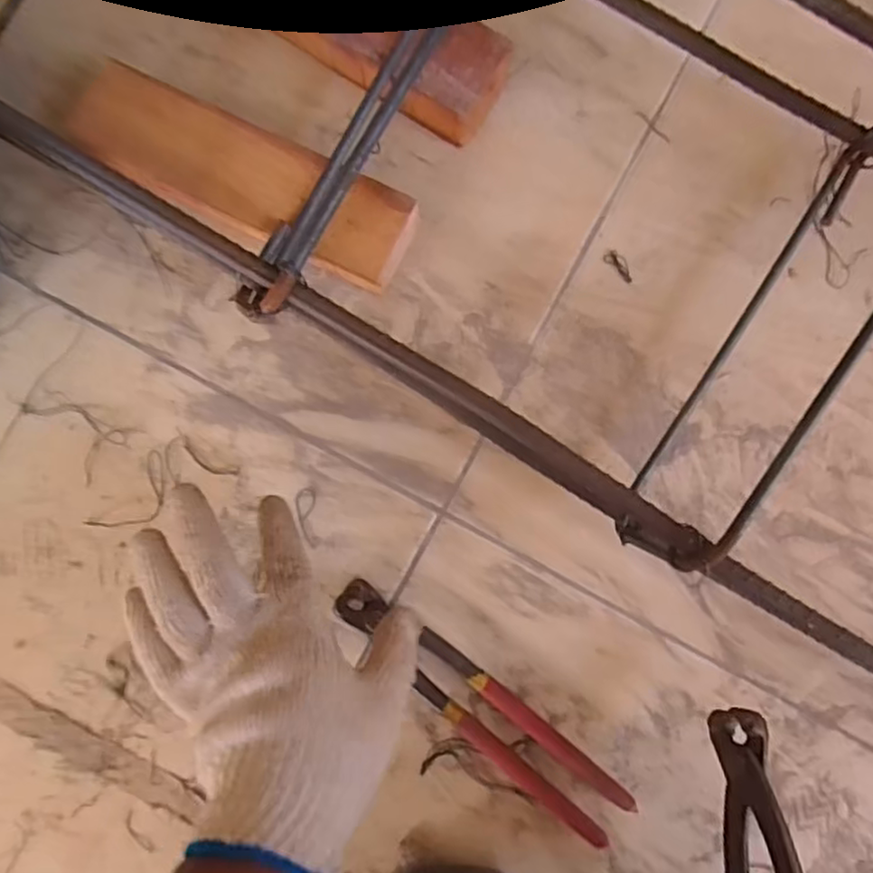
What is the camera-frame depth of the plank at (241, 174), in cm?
42.4
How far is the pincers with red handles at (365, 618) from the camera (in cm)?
41.5
